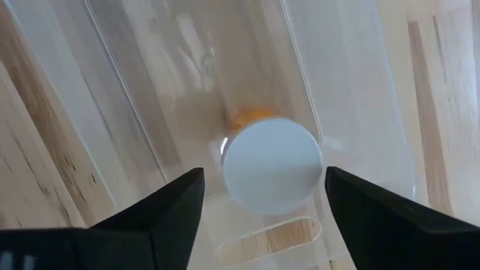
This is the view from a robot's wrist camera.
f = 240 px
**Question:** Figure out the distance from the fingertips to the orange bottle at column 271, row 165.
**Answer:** The fingertips are 17 mm from the orange bottle at column 271, row 165.

